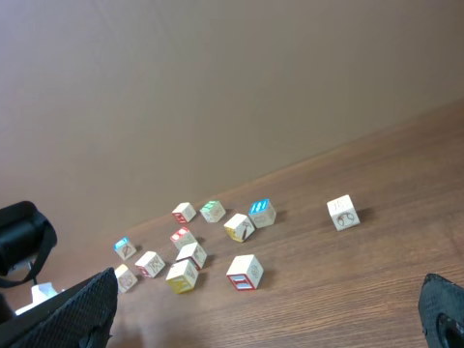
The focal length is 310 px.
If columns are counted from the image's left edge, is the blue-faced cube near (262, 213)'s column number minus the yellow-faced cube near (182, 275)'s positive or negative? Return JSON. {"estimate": "positive"}
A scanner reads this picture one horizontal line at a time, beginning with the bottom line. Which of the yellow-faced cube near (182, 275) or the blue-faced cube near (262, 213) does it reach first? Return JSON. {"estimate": "the yellow-faced cube"}
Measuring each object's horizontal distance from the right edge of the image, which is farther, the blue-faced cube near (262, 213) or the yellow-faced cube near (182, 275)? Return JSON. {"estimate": "the yellow-faced cube"}
